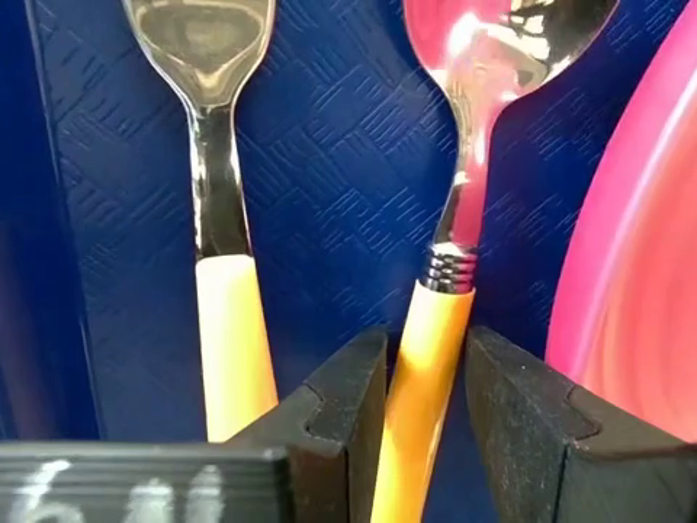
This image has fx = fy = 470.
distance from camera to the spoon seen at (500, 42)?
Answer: Its depth is about 8.5 cm.
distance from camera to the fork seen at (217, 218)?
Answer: Its depth is about 9.0 cm.
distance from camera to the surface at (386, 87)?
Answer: Its depth is about 9.0 cm.
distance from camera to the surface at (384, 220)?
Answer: Its depth is about 9.9 cm.
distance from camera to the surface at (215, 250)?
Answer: Its depth is about 9.1 cm.
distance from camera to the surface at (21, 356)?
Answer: Its depth is about 9.8 cm.
